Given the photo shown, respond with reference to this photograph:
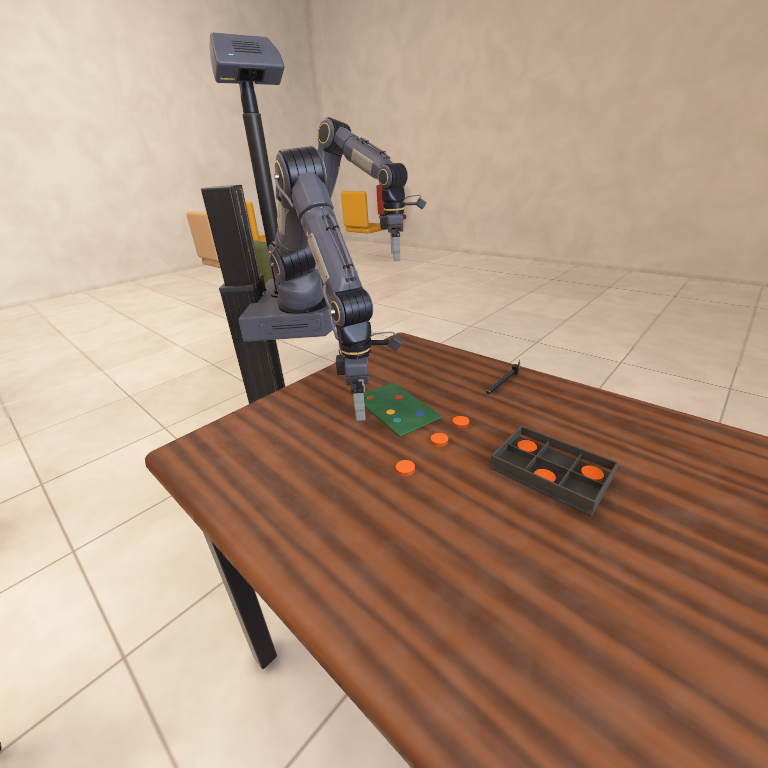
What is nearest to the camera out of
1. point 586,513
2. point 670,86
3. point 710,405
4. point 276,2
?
point 586,513

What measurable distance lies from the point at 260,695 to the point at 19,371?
3.404 m

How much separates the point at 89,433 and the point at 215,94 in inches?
222.20

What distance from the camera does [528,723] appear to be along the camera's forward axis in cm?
40.5

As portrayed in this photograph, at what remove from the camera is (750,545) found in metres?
0.569

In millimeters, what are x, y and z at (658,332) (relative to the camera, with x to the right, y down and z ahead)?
(2193, -411, 3161)

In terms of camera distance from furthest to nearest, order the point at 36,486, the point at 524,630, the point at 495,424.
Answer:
the point at 36,486 → the point at 495,424 → the point at 524,630

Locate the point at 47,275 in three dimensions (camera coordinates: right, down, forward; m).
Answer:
(-4.201, -1.354, 4.939)

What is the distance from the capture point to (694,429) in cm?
80.6

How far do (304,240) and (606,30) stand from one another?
16.696ft

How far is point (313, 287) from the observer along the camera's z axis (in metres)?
1.194

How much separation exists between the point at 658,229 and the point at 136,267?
668.6cm

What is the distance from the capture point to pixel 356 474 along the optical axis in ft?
2.434

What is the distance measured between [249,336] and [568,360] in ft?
7.713

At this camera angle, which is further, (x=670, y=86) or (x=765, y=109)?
(x=670, y=86)

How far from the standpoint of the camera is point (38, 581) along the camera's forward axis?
4.885ft

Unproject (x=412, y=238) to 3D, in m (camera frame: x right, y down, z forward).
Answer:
(0.482, -2.463, 6.698)

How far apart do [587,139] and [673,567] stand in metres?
5.360

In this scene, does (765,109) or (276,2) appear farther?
(276,2)

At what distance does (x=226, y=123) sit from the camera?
593.1 cm

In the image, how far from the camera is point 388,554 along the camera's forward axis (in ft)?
1.928

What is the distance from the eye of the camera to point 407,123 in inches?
233.49

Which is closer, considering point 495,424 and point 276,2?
point 495,424
